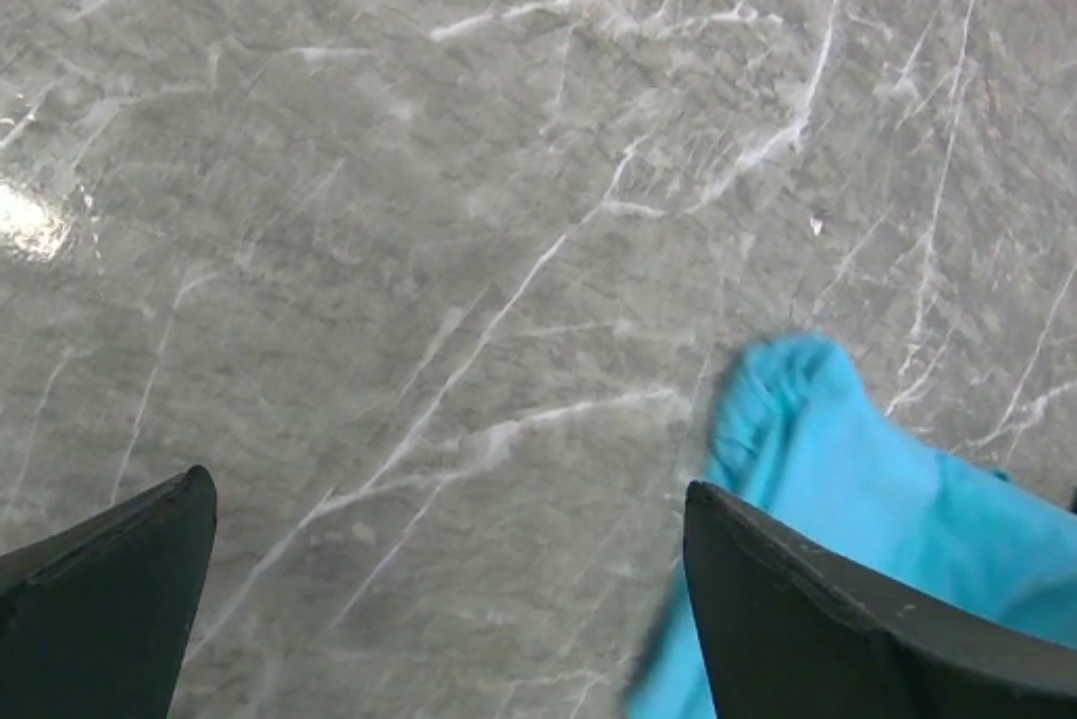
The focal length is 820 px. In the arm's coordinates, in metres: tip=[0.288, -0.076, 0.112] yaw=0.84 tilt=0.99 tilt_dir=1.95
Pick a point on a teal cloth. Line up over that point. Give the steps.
Teal cloth: at (807, 451)
Spot straight below the gripper: (262, 449)
Error right in the image: about 0.205 m
Error up in the image: about -0.007 m
Image right, in the arm's axes = (cos(yaw), sin(yaw)) = (cos(0.84), sin(0.84)) = (0.667, 0.745)
Image up, in the arm's axes = (-sin(yaw), cos(yaw)) = (-0.745, 0.667)
Move = error right * image right + error up * image up = 0.205 * (0.667, 0.745) + (-0.007) * (-0.745, 0.667) = (0.142, 0.148) m
New position = tip + move = (0.288, -0.076) + (0.142, 0.148) = (0.430, 0.072) m
Length of the move = sqrt(0.142^2 + 0.148^2) = 0.205 m
Already lined up (within 0.02 m)? 0.205 >= 0.02, so no
